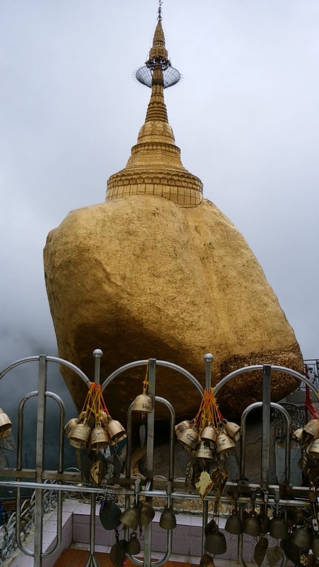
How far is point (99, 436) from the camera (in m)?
2.230
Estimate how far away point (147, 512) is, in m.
2.318
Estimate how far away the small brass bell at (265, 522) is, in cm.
227.1
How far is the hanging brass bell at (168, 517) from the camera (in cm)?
235.2
